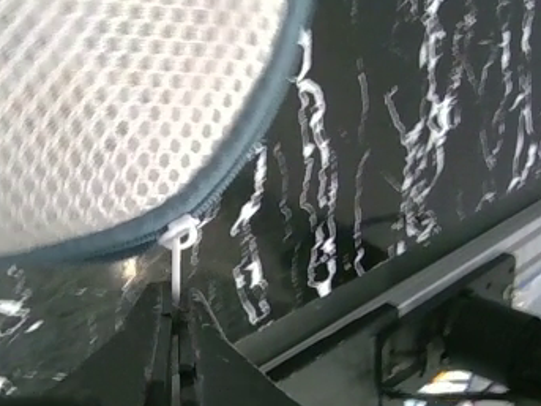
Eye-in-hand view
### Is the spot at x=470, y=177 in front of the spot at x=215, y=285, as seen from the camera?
No.

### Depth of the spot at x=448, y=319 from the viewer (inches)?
That's 20.3 inches.

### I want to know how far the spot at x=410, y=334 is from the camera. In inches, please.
Roughly 19.3 inches from the viewpoint.

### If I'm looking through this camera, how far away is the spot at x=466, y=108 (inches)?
Maybe 19.5 inches.

